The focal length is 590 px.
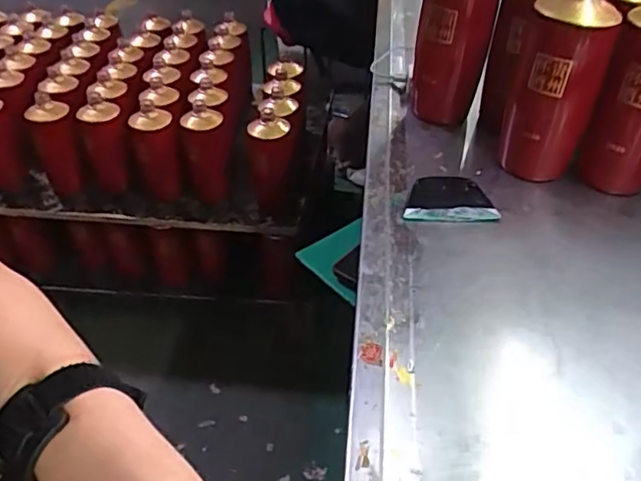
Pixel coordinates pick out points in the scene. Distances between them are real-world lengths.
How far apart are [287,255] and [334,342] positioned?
23.3 centimetres

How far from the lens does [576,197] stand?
2.041ft

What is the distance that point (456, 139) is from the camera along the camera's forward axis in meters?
0.668

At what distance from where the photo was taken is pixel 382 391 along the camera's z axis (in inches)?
15.95

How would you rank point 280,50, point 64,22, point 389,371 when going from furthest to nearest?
1. point 280,50
2. point 64,22
3. point 389,371

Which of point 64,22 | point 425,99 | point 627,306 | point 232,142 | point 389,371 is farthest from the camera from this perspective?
point 64,22

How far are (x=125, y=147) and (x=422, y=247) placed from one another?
747mm

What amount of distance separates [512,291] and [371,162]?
22.1cm

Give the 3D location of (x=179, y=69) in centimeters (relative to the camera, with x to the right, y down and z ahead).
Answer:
(-30.2, -36.8, 126.3)

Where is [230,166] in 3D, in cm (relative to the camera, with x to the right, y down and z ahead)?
(-17.3, -14.2, 112.7)

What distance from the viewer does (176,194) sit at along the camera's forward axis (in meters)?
1.139

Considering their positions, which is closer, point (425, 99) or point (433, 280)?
point (433, 280)

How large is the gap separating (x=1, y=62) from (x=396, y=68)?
83.2 cm

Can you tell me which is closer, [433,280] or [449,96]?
[433,280]

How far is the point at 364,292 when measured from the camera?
1.561 ft

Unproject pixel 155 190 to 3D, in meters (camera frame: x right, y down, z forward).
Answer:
(-0.319, -0.098, 1.150)

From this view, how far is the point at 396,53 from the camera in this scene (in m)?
0.832

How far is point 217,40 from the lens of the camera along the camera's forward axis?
1276 mm

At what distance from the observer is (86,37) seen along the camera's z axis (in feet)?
4.345

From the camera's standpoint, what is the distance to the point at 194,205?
1144 millimetres

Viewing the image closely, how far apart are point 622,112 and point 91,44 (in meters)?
1.128

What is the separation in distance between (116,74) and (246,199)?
1.214 feet

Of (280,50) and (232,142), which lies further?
(280,50)
